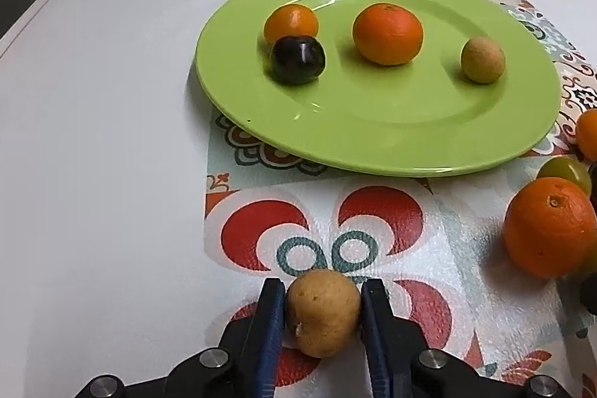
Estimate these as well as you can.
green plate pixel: (387,141)
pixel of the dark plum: (298,60)
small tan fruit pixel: (323,312)
